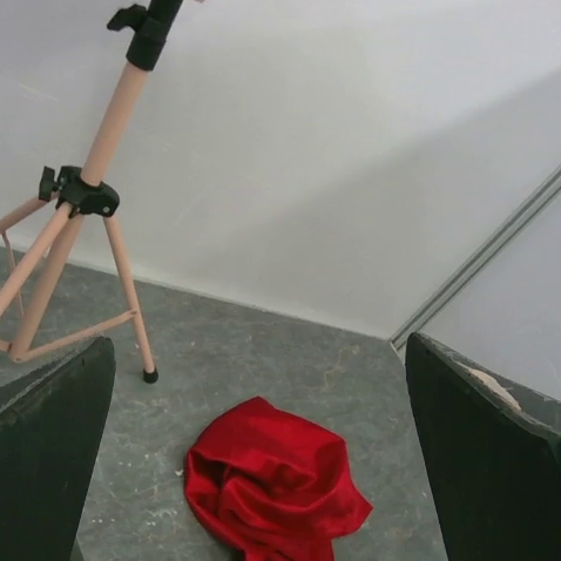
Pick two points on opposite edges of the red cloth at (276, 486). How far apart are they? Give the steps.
True span ≈ 22.5 cm
Opposite edges: (204, 430), (339, 536)
Apparent span = sqrt((339 - 204)^2 + (536 - 430)^2) = 172 px
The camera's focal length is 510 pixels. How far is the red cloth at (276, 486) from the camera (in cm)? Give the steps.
Depth = focal length * true span / apparent span = 510 * 22.5 / 172 = 66.7 cm
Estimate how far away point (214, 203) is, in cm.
83.9
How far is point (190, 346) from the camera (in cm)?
81.3
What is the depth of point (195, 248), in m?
0.888
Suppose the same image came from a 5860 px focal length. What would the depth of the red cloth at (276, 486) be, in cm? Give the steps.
Depth = focal length * true span / apparent span = 5860 * 22.5 / 172 = 766.6 cm
